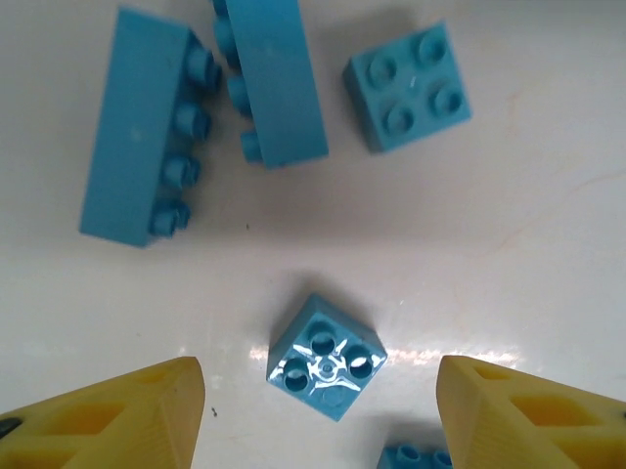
Relative to the end effector, the light blue two-by-four lego at (392,454) falls on the right.
The gripper's remaining advance to be level with the light blue two-by-four lego at (392,454) is 3.5 centimetres.
